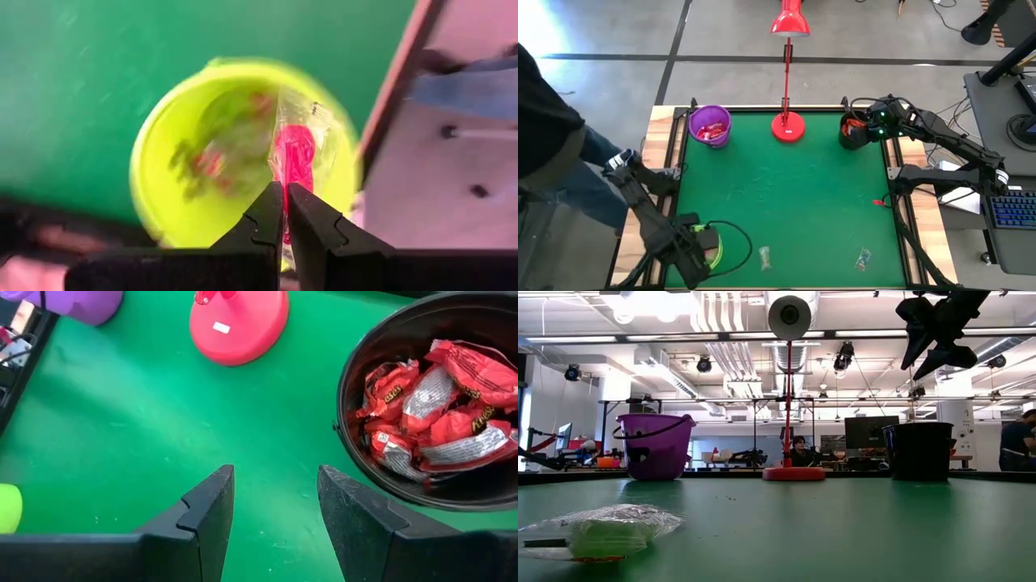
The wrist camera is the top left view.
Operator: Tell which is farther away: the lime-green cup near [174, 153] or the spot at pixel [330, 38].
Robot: the spot at pixel [330, 38]
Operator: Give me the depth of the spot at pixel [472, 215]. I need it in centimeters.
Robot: approximately 125.4 cm
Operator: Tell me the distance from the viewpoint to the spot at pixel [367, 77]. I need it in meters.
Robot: approximately 0.269 m
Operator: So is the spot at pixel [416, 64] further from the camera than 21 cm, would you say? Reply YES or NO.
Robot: YES
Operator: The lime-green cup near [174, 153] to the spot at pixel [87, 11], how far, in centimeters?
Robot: approximately 16.0 cm
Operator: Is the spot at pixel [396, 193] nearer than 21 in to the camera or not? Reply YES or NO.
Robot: NO
